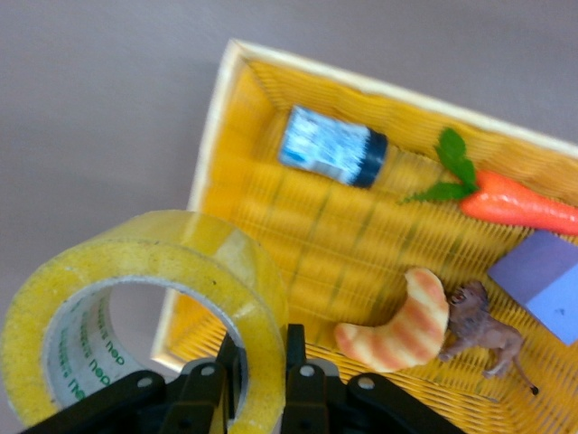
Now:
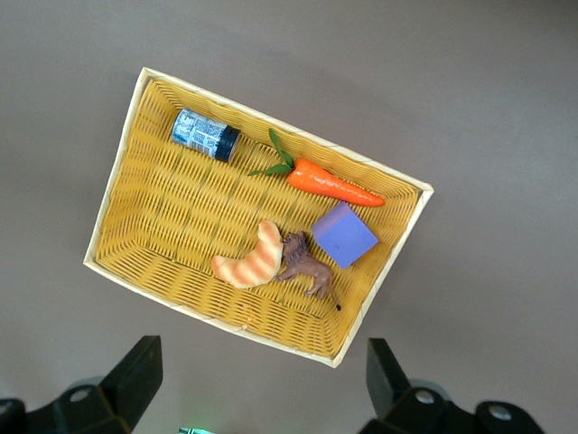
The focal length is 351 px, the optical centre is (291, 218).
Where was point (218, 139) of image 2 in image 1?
[361, 154]
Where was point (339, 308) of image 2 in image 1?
[535, 391]
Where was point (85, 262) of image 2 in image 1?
[154, 357]
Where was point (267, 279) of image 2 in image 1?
[429, 359]
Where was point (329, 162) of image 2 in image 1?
[532, 173]
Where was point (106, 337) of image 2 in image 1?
out of view
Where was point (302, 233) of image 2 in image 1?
[479, 285]
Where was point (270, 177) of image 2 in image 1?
[424, 203]
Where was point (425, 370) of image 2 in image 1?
out of view
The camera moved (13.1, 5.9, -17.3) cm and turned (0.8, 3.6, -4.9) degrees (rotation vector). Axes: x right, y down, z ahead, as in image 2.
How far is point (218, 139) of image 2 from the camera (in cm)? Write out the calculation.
In image 1: (361, 154)
Lens distortion: small
With the camera's turn undone = (361, 154) rotated by (-0.8, -3.6, 4.9) degrees = (343, 165)
Parallax in x = 343 - 218 = 125 px
Pixels from centre = 343 - 291 = 52 px
Depth = (focal length * move right - pixels from centre * move ahead) / parallax = (351 * 13.1 - 52 * (-17.3)) / 125 = (4598.1 - (-899.6)) / 125 = 5497.7 / 125 = 44.0 cm
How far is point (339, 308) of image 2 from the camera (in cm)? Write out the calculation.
In image 1: (535, 391)
Lens distortion: small
With the camera's turn undone = (535, 391) rotated by (-0.8, -3.6, 4.9) degrees = (490, 409)
Parallax in x = 490 - 339 = 151 px
Pixels from centre = 490 - 291 = 199 px
Depth = (focal length * move right - pixels from centre * move ahead) / parallax = (351 * 13.1 - 199 * (-17.3)) / 151 = (4598.1 - (-3442.7)) / 151 = 8040.8 / 151 = 53.3 cm
